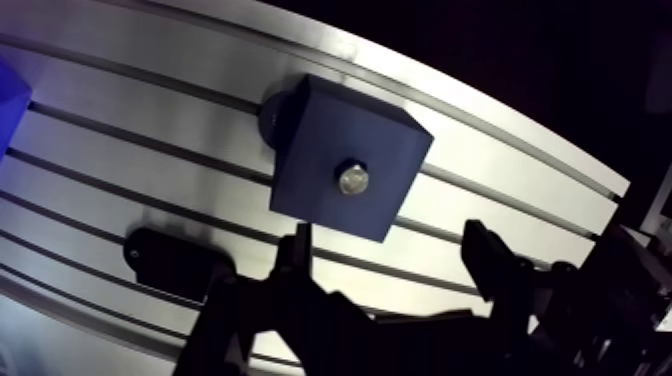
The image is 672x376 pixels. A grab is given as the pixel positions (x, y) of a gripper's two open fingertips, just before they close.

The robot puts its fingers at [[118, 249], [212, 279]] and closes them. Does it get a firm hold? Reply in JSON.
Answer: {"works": true}

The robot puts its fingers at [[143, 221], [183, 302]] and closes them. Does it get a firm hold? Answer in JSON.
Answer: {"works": false, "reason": "slips"}

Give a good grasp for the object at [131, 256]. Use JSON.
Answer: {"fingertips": [[119, 251], [213, 277]]}

